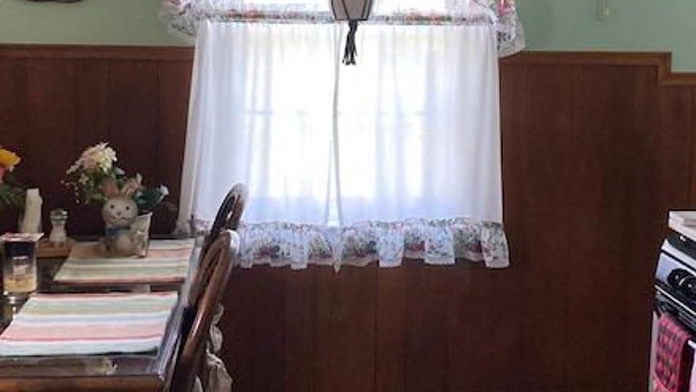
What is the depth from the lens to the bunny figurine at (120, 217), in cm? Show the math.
Edge pixels: (127, 178), (124, 256)
True size across the view ~ 22.2 cm
Size in the image = sqrt((127 - 124)**2 + (256 - 178)**2) = 78 px
Focal length ~ 1050 px
Depth = focal length * true size / size in the image = 1050 * 22.2 / 78 = 298.8 cm
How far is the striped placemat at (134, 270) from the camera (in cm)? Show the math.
Edge pixels: (57, 269), (195, 264)
True size across the view ~ 37.9 cm
Size in the image = sqrt((195 - 57)**2 + (269 - 264)**2) = 138 px
Depth = focal length * true size / size in the image = 1050 * 37.9 / 138 = 288.4 cm
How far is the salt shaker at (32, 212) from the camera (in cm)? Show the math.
Edge pixels: (33, 188), (30, 235)
True size across the view ~ 13.7 cm
Size in the image = sqrt((33 - 30)**2 + (235 - 188)**2) = 47 px
Depth = focal length * true size / size in the image = 1050 * 13.7 / 47 = 306.1 cm
